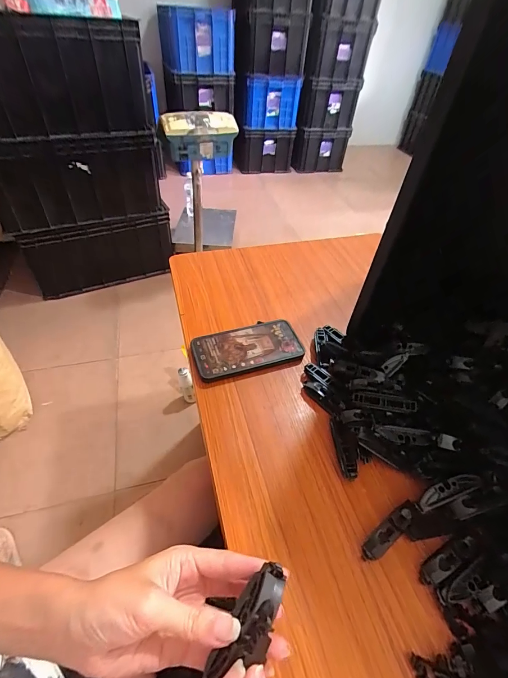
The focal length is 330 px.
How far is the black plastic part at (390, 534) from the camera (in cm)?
33.4
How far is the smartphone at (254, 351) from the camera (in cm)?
49.3
